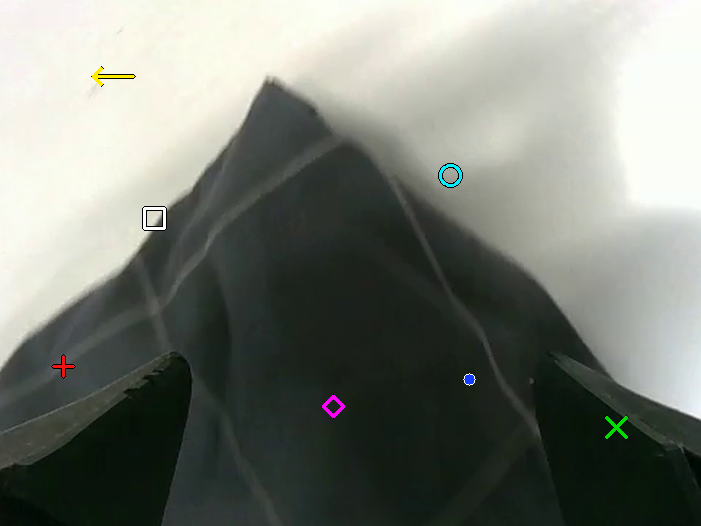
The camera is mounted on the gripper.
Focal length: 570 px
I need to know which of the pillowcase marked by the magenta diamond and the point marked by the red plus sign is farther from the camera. the point marked by the red plus sign
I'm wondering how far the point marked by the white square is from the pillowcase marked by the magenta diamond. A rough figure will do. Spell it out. nine centimetres
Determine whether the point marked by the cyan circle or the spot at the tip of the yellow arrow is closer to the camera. the point marked by the cyan circle
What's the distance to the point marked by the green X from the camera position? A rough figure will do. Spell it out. ten centimetres
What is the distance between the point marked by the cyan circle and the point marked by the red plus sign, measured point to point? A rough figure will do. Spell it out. fourteen centimetres
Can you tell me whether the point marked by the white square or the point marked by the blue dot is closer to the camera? the point marked by the blue dot
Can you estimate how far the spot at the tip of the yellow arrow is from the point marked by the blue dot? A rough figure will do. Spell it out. fifteen centimetres
